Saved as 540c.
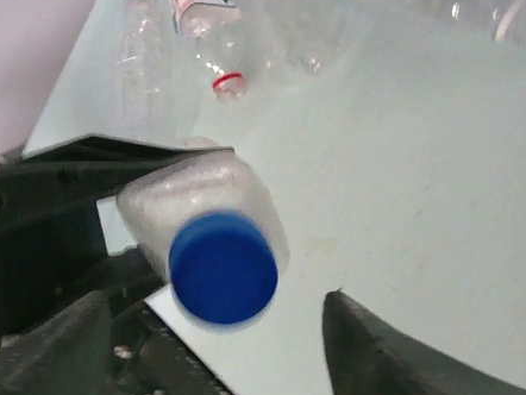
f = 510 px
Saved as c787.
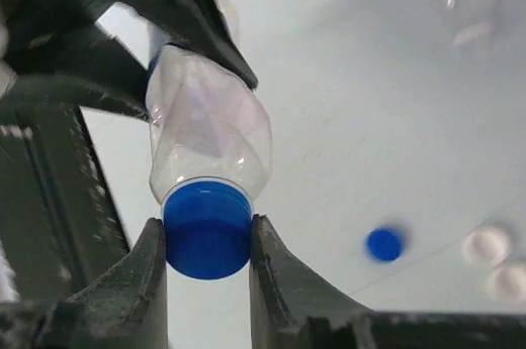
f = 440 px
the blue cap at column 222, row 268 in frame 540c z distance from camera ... 0.138 m
